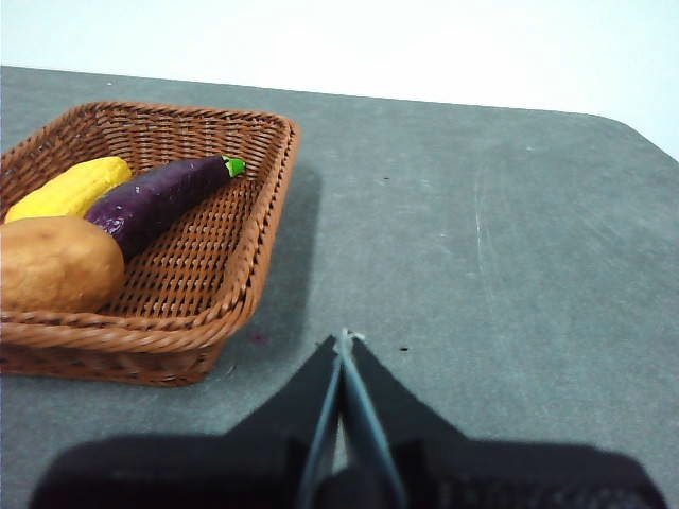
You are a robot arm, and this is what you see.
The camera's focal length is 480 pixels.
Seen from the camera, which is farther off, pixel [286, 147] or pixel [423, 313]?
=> Pixel [286, 147], it's more distant.
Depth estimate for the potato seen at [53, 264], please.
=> Roughly 239 millimetres.
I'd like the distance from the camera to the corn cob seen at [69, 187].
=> The camera is 319 millimetres from the corn cob seen at [69, 187].
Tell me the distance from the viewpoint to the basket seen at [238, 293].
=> 228 millimetres from the camera.
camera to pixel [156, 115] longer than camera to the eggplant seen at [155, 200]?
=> Yes.
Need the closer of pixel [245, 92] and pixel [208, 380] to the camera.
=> The nearer one is pixel [208, 380].
